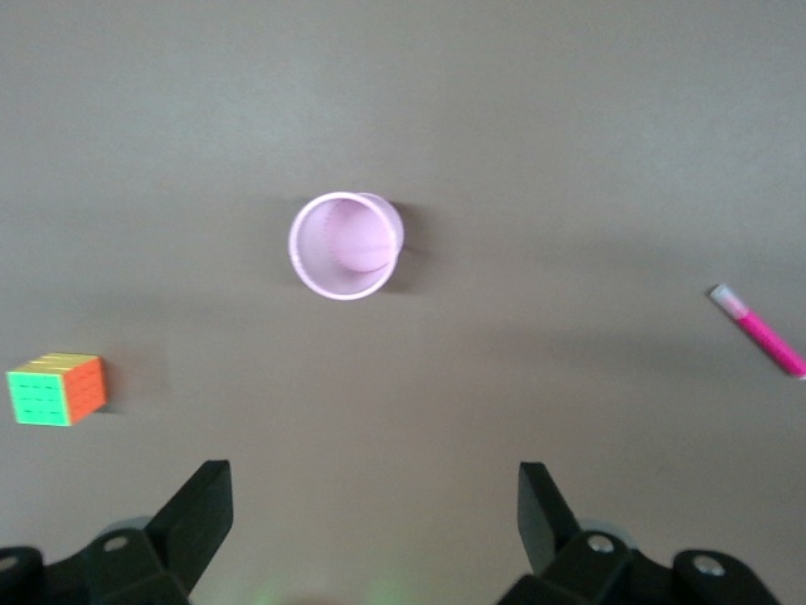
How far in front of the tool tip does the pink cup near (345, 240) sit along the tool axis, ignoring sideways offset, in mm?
345 mm

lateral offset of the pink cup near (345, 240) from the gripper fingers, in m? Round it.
left by 0.05 m

